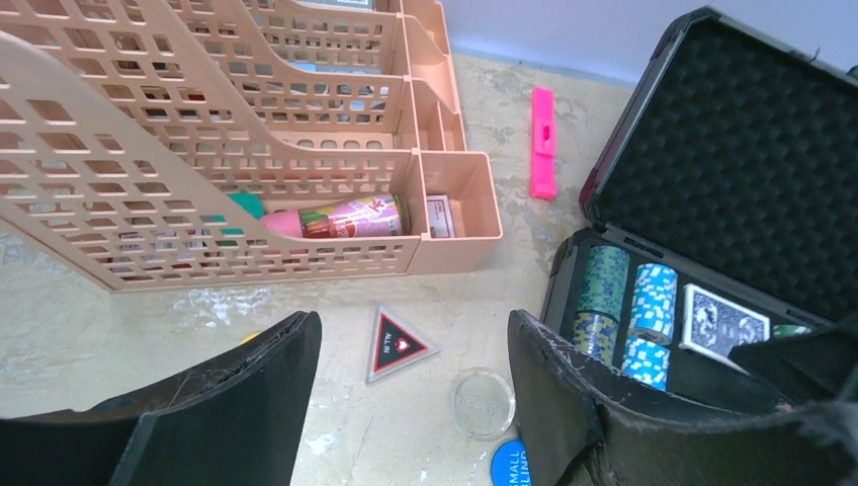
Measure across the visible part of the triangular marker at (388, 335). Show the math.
Real size ≈ 5.7 cm
Edges: (377, 309), (403, 367)
Apparent size = √((403 − 377)² + (367 − 309)²) = 64 px
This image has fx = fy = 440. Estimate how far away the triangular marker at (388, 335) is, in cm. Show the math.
Depth = focal length × real size ÷ apparent size = 440 × 5.7 ÷ 64 = 39.2 cm
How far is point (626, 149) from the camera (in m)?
0.420
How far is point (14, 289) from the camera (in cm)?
34.6
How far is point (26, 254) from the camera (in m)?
0.357
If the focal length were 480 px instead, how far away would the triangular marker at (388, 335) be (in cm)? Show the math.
Depth = focal length × real size ÷ apparent size = 480 × 5.7 ÷ 64 = 42.8 cm
